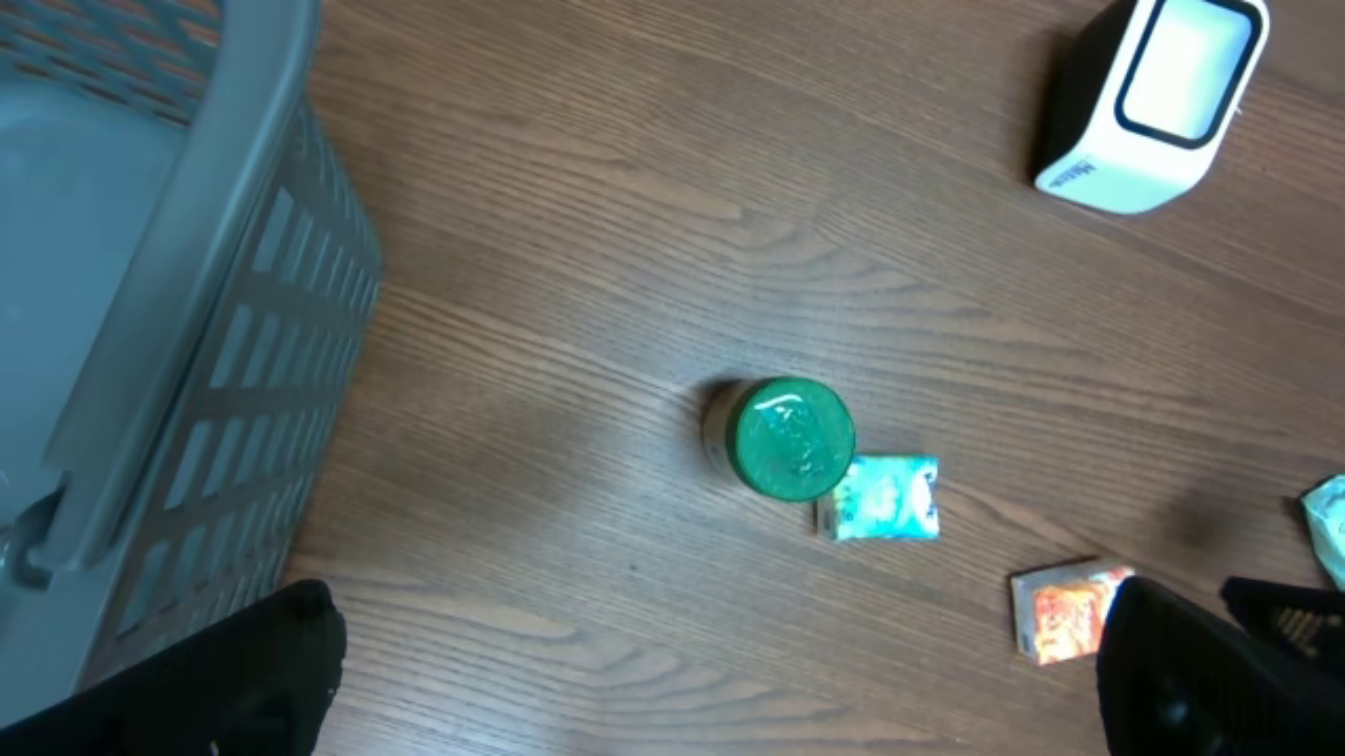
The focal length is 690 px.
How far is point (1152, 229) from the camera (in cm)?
48.8
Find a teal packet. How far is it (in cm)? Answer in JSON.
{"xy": [879, 505], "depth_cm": 41.6}
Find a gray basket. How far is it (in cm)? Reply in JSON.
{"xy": [194, 261], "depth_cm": 13.3}
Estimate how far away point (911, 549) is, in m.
0.45
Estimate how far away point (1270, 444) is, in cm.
49.8
